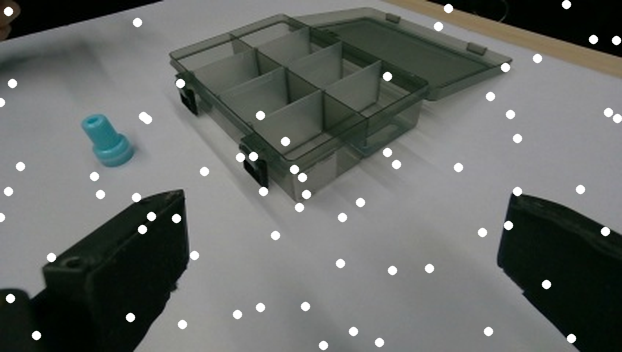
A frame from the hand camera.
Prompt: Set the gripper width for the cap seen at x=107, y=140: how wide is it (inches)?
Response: around 0.9 inches

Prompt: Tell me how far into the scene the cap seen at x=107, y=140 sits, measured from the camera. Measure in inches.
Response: around 9.6 inches

